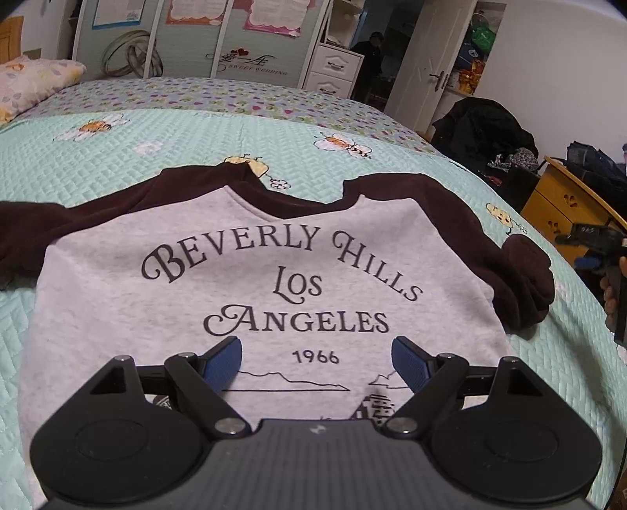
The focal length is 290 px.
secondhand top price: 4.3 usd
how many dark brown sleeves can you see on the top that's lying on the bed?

two sleeves

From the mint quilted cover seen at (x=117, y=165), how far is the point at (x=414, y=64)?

Approximately 3178 millimeters.

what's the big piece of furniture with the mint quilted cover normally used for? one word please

sleeping

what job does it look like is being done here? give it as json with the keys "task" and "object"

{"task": "folding or laying out clothes", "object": "sweatshirt"}

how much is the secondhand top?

the secondhand top is 4.3 usd.

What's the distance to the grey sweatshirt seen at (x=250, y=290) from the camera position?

Approximately 219 millimeters.

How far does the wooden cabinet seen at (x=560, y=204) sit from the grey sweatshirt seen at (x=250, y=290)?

Approximately 1404 millimeters.

